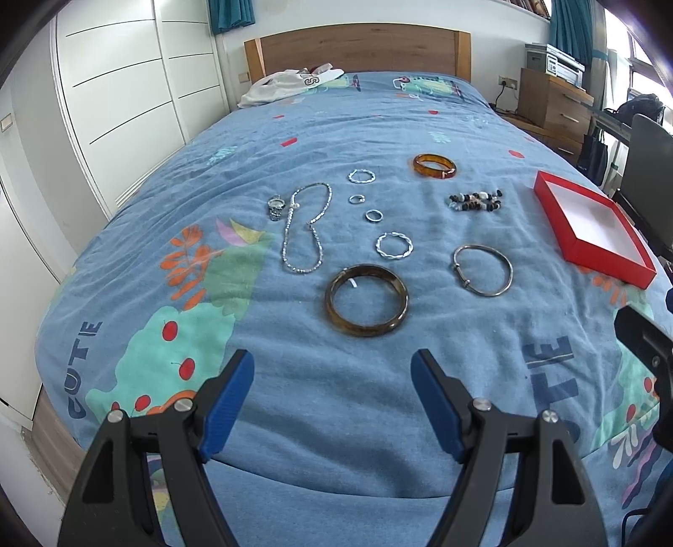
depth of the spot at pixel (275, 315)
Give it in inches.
9.1 in
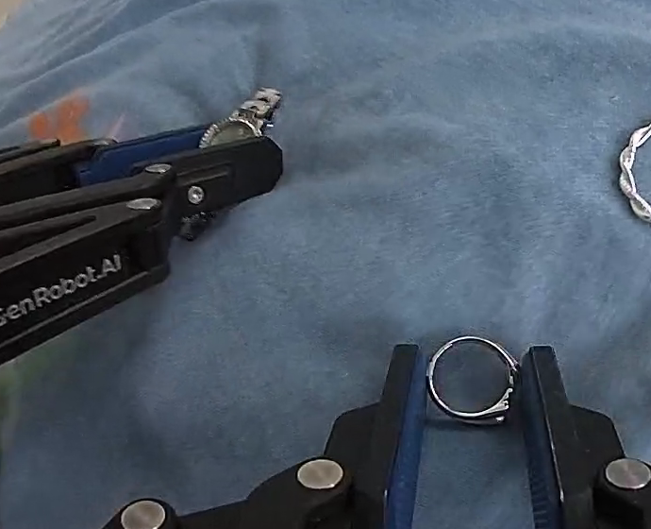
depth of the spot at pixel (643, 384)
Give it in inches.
4.1 in
